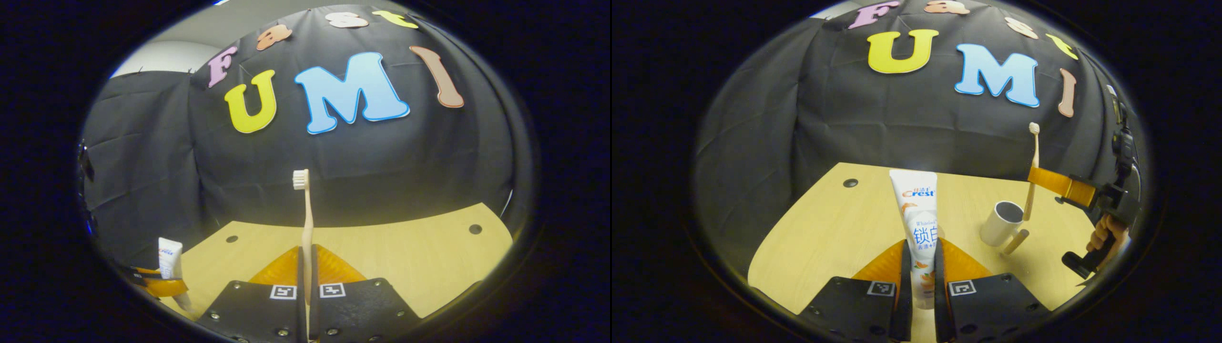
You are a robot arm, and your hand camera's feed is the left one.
Question: Depth-wise, which is further back, the desktop at (409, 252) or pixel (344, 139)?
[A] the desktop at (409, 252) [B] pixel (344, 139)
Answer: B

Question: What's the depth of pixel (224, 75) in this frame?
[A] 29.7 cm [B] 63.8 cm
Answer: B

Question: In terms of distance from the camera, does pixel (245, 257) exceed pixel (270, 216)?
[A] No [B] Yes
Answer: A

Question: What depth does the camera see pixel (388, 135) at?
[A] 40.8 cm [B] 60.1 cm [C] 88.4 cm
Answer: A

Question: Pixel (265, 283): less than 5 cm from camera?
[A] No [B] Yes
Answer: A

Question: Let me know the depth of pixel (273, 281).
[A] 3.5 cm [B] 7.6 cm [C] 5.2 cm
Answer: B

